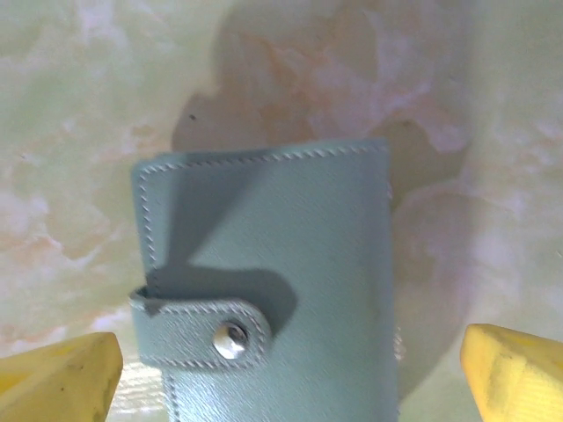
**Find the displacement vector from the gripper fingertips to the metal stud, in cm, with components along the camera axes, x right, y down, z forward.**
[-1.7, 0.0, 0.3]

